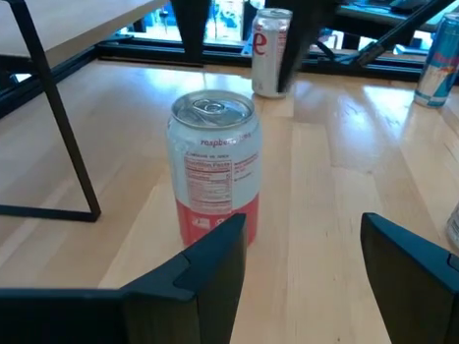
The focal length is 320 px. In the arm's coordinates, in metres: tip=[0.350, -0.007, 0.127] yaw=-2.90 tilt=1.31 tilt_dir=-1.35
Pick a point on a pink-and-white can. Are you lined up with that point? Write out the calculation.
Pink-and-white can: at (213, 167)
Going straight down, the gripper lands: below the picture
Offset right in the picture ≈ -0.044 m
Offset up in the picture ≈ 0.083 m
Picture right, in the arm's axes = (cos(yaw), sin(yaw)) = (cos(-2.90), sin(-2.90)) = (-0.971, -0.239)
Picture up, in the arm's axes = (-sin(yaw), cos(yaw)) = (0.239, -0.971)
Move = offset right × picture right + offset up × picture up = -0.044 × (-0.971, -0.239) + 0.083 × (0.239, -0.971) = (0.063, -0.070) m
New position = tip + move = (0.350, -0.007) + (0.063, -0.070) = (0.413, -0.077) m
Length of the move = √(0.063² + (-0.070)²) = 0.094 m
Lined up (within 0.02 m)? 0.094 ≥ 0.02, so no
